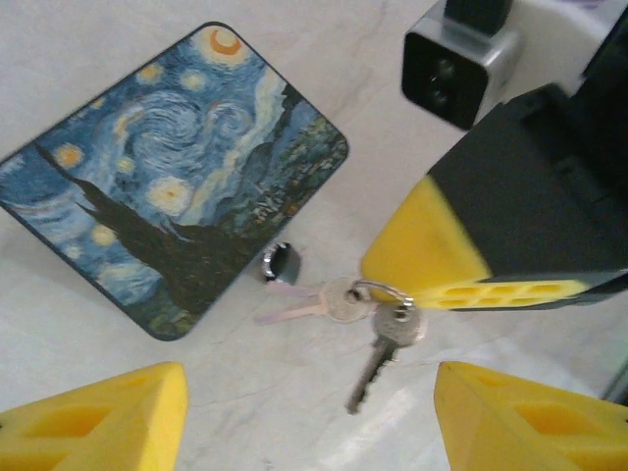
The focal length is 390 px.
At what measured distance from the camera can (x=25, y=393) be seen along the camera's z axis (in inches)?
9.13

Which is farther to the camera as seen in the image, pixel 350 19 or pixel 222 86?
pixel 350 19

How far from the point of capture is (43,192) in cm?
19.4

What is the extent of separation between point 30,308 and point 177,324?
0.117 m

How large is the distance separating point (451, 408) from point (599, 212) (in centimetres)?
6.6

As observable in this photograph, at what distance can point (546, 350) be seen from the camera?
0.369 m

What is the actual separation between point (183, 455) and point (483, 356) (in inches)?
10.22

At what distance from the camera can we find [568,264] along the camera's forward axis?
98 mm

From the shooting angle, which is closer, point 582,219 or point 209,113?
point 582,219

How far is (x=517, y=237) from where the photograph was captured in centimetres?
10.2

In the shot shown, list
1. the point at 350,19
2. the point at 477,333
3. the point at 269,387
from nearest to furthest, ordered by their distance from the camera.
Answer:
the point at 269,387 < the point at 477,333 < the point at 350,19

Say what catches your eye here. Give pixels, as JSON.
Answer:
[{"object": "ring", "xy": [378, 290]}, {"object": "key", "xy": [378, 355]}]

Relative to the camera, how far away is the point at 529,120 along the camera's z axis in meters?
0.116

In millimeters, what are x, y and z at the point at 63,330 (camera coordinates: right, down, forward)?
(-158, 60, 246)

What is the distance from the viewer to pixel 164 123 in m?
0.224

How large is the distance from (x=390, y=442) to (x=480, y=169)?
0.259 metres

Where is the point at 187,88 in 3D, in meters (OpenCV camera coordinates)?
(-0.073, -0.090, 0.234)

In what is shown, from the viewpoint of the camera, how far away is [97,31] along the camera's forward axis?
0.303m
